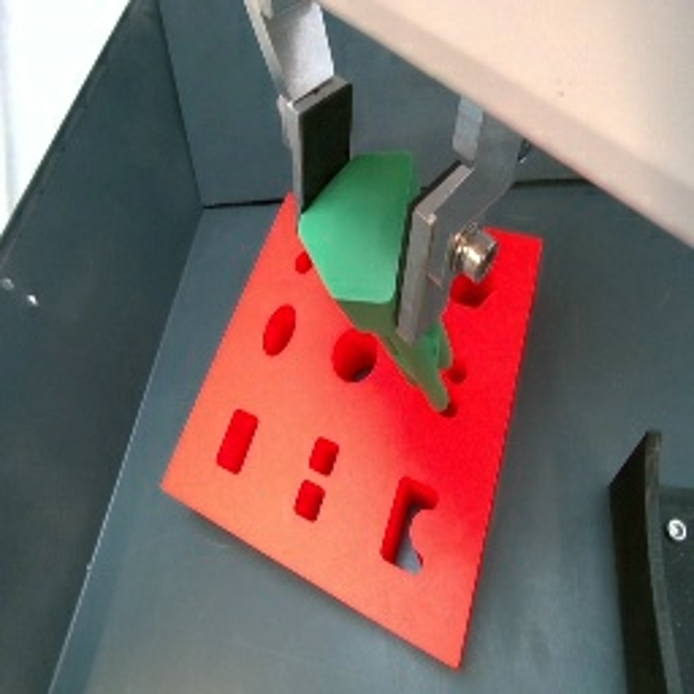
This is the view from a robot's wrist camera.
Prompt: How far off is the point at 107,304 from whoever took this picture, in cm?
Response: 40.3 centimetres.

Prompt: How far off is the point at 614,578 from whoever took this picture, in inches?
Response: 10.5 inches.

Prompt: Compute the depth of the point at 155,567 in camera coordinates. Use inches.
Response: 14.0 inches.

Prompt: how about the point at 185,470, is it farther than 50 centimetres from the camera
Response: No.

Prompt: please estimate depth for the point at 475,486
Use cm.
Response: 26.3 centimetres.

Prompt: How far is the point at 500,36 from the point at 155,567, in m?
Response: 0.382 metres.

